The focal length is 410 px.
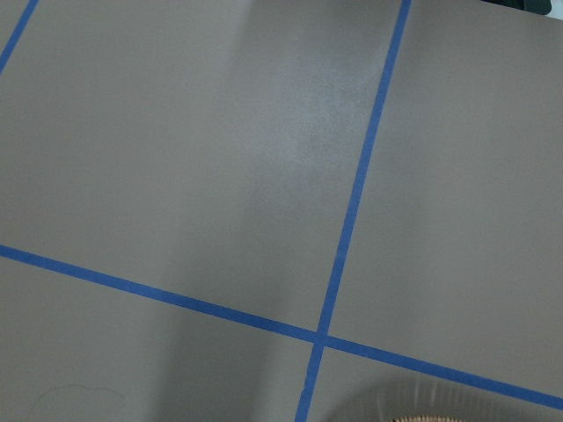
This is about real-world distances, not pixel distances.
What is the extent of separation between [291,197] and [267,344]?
13.9 cm

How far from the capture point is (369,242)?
1.274 feet

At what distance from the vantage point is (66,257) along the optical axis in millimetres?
383

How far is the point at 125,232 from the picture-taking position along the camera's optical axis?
0.389 m

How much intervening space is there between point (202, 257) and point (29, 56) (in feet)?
0.954

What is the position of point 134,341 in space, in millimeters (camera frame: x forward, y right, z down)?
(366, -133, 119)

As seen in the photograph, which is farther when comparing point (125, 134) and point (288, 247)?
point (125, 134)

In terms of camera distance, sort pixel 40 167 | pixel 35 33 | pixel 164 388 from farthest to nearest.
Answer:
pixel 35 33, pixel 40 167, pixel 164 388

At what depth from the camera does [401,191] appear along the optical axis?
400mm

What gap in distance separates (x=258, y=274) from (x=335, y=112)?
184mm

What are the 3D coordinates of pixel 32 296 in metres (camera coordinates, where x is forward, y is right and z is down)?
(0.375, -0.230, 0.081)

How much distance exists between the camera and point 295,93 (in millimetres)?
425

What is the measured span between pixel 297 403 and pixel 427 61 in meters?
0.368

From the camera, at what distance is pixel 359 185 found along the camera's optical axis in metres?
0.402

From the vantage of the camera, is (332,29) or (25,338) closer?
(25,338)

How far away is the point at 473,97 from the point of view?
0.424 meters

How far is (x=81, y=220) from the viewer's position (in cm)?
39.2

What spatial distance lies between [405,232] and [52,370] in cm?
34.6

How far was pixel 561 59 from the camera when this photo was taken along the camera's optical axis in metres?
0.436

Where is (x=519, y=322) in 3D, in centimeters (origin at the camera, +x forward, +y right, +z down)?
(37.1, 21.8, 10.4)

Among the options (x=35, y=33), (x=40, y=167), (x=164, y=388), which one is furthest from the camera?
(x=35, y=33)

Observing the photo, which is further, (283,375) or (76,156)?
(76,156)

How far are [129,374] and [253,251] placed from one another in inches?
6.07
